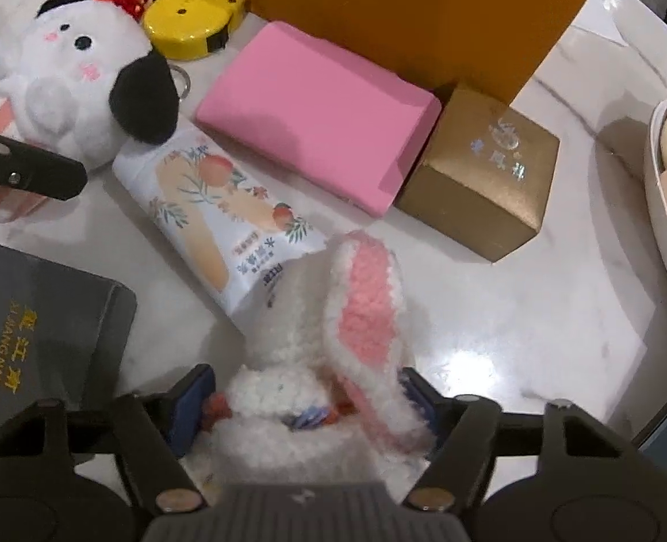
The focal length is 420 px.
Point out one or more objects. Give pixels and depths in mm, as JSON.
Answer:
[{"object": "white plush bunny", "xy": [314, 386], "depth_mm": 114}, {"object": "snack packet", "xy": [222, 208], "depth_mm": 174}, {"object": "black box", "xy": [33, 334], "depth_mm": 142}]

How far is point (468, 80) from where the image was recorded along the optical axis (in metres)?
0.196

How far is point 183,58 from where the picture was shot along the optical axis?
0.224 m

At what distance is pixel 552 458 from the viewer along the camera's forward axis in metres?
0.066

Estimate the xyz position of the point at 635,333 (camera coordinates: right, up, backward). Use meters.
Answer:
(0.191, -0.038, -0.222)

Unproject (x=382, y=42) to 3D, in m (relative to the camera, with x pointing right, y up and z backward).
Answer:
(0.027, 0.120, -0.204)

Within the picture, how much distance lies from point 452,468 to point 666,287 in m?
0.272

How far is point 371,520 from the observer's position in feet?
0.172

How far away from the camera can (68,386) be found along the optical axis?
0.457ft

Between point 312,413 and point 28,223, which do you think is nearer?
point 312,413

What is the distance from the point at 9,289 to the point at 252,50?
174mm

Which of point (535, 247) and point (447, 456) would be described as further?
point (535, 247)

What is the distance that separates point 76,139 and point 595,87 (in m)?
0.354

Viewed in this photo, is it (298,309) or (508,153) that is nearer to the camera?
(298,309)

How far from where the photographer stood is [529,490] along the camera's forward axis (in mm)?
57

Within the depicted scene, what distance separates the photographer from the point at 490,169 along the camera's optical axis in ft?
0.587

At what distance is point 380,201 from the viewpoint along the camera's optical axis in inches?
7.78

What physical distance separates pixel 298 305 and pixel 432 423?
0.177 feet
